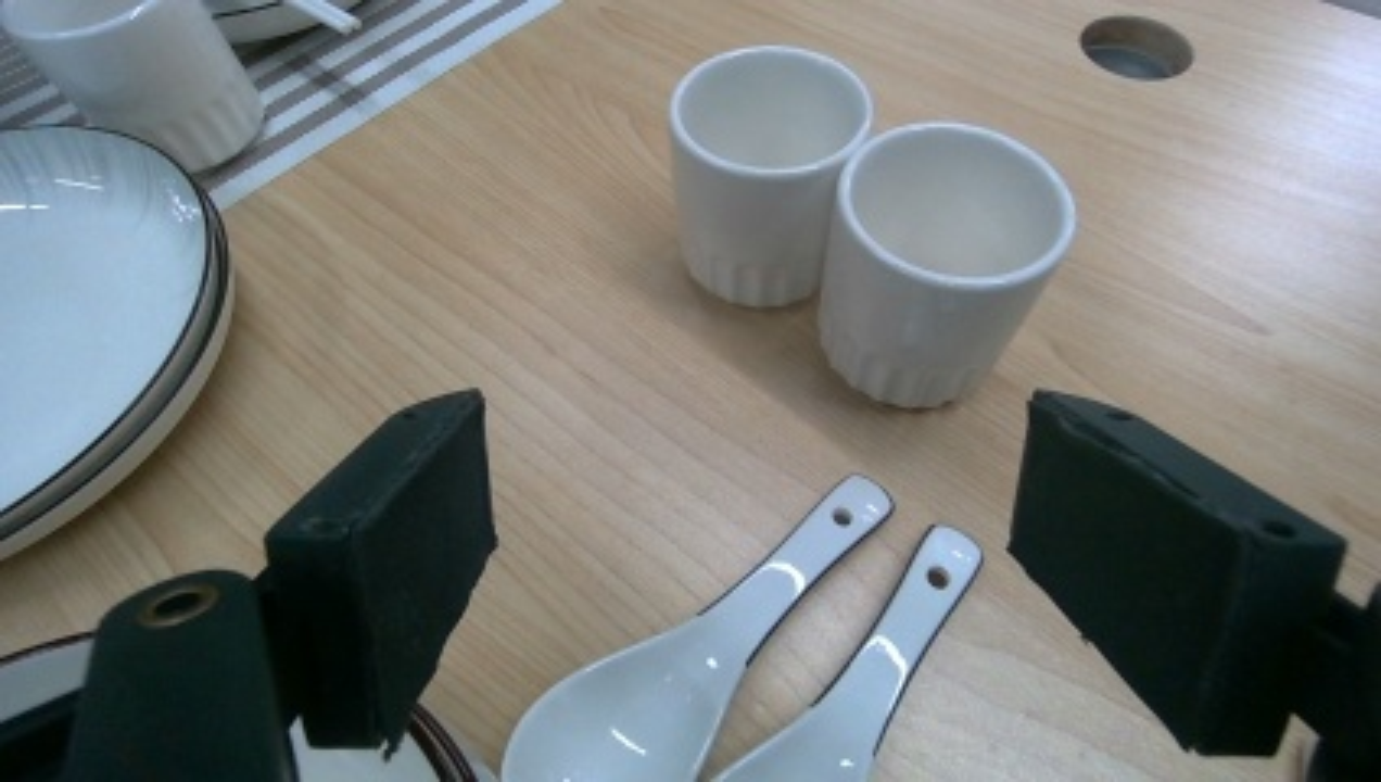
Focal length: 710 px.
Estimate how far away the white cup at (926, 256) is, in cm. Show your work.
Real span ~ 8.5 cm
Opposite edges: (850, 380), (1002, 133)
Apparent span = sqrt((1002 - 850)**2 + (380 - 133)**2) = 290 px
Depth = focal length * real span / apparent span = 710 * 8.5 / 290 = 20.8 cm
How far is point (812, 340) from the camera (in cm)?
25.2
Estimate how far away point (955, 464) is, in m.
0.23
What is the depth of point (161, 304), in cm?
25.2
